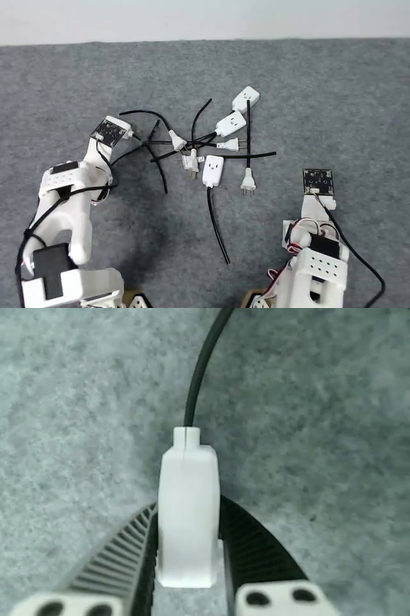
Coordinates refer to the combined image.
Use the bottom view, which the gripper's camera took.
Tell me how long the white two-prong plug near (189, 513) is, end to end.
Approximately 5.6 cm.
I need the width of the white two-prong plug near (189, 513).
2.1 cm wide.
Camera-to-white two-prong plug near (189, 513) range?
Depth: 10.0 cm.
